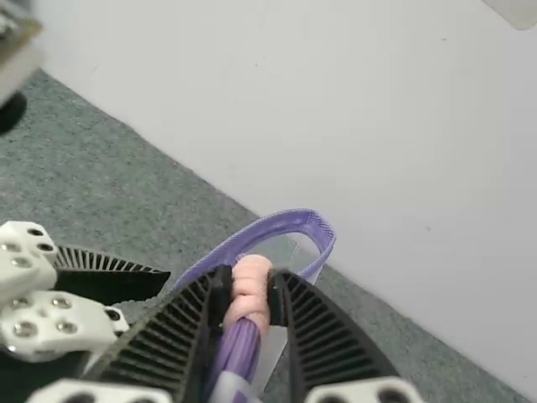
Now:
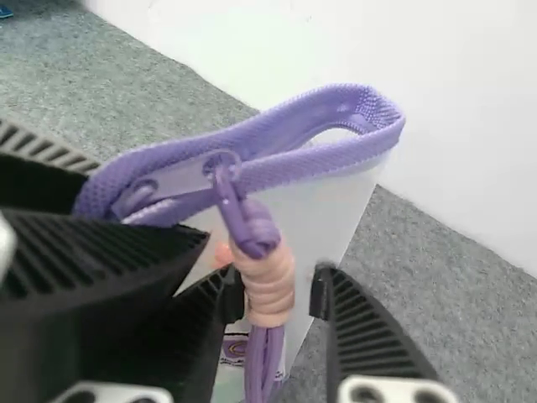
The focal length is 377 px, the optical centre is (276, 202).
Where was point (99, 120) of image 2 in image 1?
[36, 181]
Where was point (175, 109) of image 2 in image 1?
[112, 169]
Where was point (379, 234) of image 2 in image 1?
hidden
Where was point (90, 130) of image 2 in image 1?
[26, 191]
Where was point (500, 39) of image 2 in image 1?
[384, 140]
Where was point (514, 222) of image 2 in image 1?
[402, 280]
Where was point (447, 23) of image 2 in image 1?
[344, 123]
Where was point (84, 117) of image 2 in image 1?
[21, 178]
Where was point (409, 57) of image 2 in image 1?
[316, 144]
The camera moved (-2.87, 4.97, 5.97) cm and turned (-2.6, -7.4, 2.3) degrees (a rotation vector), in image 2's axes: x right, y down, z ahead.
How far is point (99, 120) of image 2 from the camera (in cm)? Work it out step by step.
Match in image 1: (36, 181)
Lens distortion: small
With the camera's turn undone = (36, 181) rotated by (2.6, 7.4, -2.3) degrees = (98, 174)
Disparity in y = 174 - 120 = 54 px
Pixels from centre = 174 - 202 = -28 px
Depth = (focal length * move down - pixels from centre * move ahead) / disparity = (377 * 4.97 - (-28) * 5.97) / 54 = (1873.69 - (-167.16)) / 54 = 2040.85 / 54 = 37.8 cm
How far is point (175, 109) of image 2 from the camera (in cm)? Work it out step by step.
Match in image 1: (112, 169)
Lens distortion: small
With the camera's turn undone = (112, 169) rotated by (2.6, 7.4, -2.3) degrees = (165, 159)
Disparity in y = 159 - 109 = 50 px
Pixels from centre = 159 - 202 = -43 px
Depth = (focal length * move down - pixels from centre * move ahead) / disparity = (377 * 4.97 - (-43) * 5.97) / 50 = (1873.69 - (-256.71)) / 50 = 2130.4 / 50 = 42.6 cm
